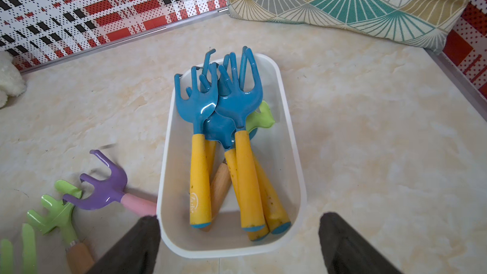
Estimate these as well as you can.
In the camera image, which one lacks the other on its right side: the pale wooden handle at x=81, y=262 or the yellow handle at x=200, y=196? The yellow handle.
Dragging a cursor across the photo from the left edge to the right edge, which would it pass first, the pale wooden handle at x=81, y=262 or the yellow handle at x=200, y=196? The pale wooden handle.
Using the usual image convention with the origin at the top-left corner, which has a greater row index: the pale wooden handle at x=81, y=262 or the yellow handle at x=200, y=196? The pale wooden handle.
